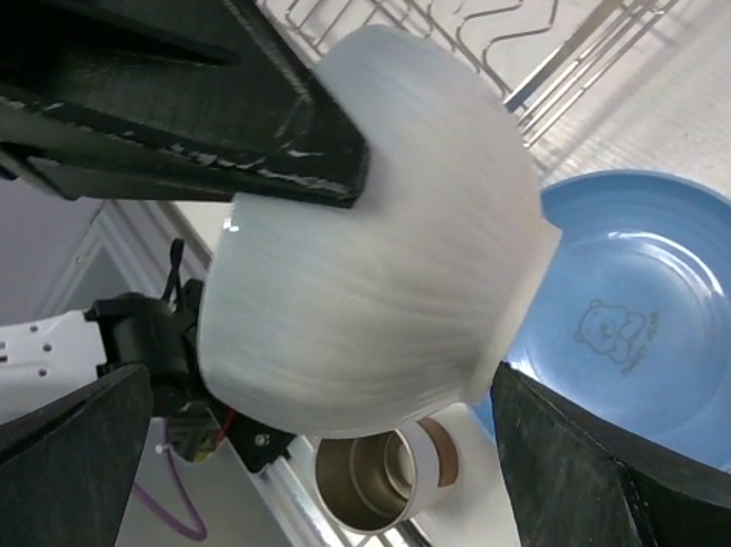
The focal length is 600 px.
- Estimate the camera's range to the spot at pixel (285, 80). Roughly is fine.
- 122 mm
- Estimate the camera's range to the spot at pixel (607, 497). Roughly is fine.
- 85 mm
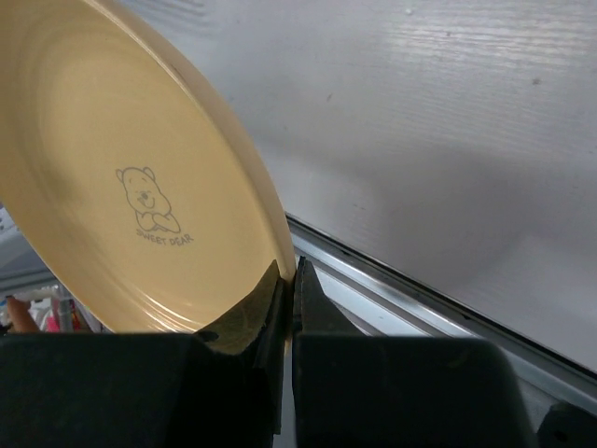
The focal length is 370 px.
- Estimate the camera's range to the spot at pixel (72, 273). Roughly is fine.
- 228 mm
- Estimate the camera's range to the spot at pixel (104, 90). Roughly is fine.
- 154 mm
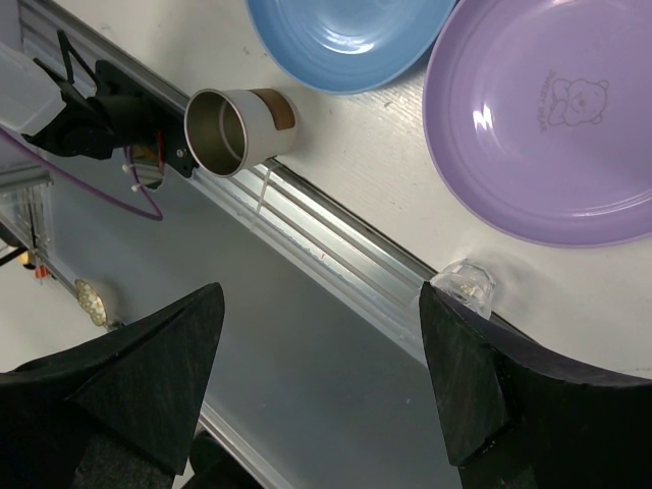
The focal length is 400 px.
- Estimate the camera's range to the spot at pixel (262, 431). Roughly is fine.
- 662 mm
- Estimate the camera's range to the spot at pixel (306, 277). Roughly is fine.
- 475 mm
